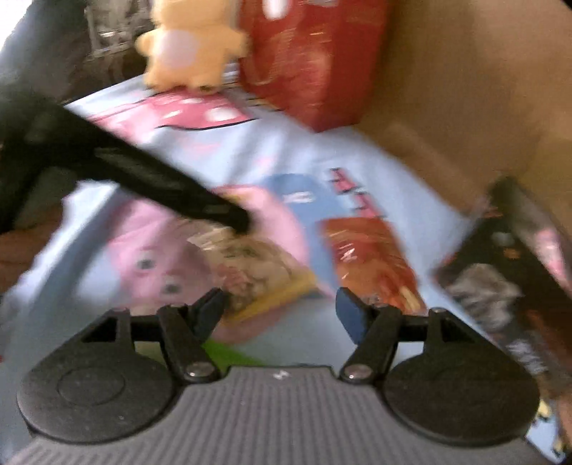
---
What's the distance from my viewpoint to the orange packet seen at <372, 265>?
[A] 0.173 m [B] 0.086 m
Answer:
A
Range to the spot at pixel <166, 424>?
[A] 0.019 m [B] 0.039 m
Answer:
B
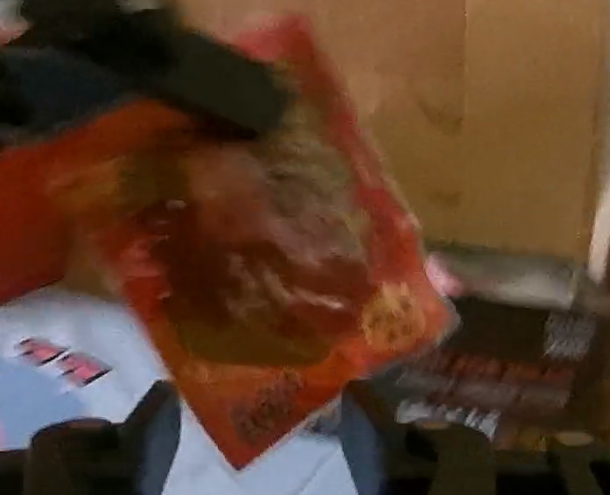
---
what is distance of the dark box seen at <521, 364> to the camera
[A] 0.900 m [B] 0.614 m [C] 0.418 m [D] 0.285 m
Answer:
D
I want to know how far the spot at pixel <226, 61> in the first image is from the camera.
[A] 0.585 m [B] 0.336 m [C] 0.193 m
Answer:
B
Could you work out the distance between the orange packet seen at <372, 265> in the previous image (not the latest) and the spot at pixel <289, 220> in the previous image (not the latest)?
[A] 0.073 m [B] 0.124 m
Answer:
A
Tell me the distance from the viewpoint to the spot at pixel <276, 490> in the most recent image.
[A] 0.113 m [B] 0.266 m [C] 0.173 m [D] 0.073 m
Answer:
B
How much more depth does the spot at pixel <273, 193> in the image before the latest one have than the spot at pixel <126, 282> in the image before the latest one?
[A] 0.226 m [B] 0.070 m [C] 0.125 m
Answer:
B
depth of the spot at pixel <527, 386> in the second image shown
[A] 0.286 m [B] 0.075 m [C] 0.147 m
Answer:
A
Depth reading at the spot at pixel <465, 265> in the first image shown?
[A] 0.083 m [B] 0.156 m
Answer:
B
